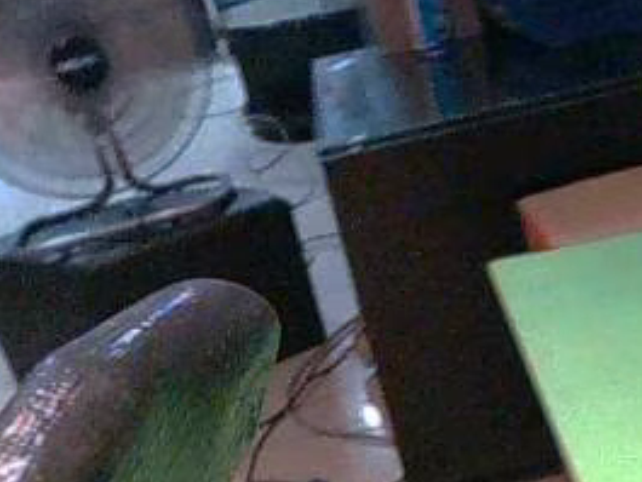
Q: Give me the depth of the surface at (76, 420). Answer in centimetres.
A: 7.5 centimetres
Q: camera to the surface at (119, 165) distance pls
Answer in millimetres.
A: 1743 millimetres
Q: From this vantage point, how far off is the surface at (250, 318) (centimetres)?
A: 10.2 centimetres
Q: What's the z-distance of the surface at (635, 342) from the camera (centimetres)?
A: 58.4 centimetres
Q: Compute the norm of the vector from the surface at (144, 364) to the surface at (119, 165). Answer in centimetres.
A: 169.5 centimetres
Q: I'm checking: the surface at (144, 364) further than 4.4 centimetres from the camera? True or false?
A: True
